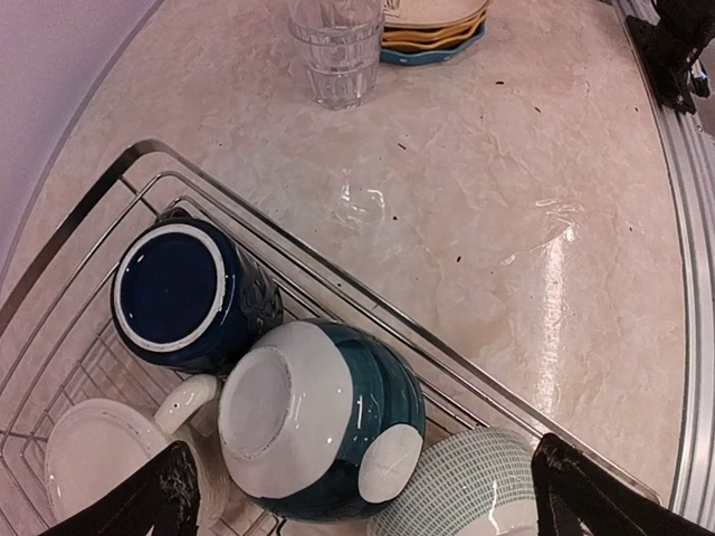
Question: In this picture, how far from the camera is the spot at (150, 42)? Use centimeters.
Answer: approximately 42.3 centimeters

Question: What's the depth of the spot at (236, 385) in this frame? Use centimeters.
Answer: approximately 18.7 centimeters

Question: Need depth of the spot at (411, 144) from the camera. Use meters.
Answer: approximately 0.348 meters

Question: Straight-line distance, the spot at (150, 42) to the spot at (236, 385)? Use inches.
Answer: approximately 19.2 inches

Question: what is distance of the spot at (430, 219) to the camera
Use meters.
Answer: approximately 0.322 meters

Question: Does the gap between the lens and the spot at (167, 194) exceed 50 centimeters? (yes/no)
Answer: no

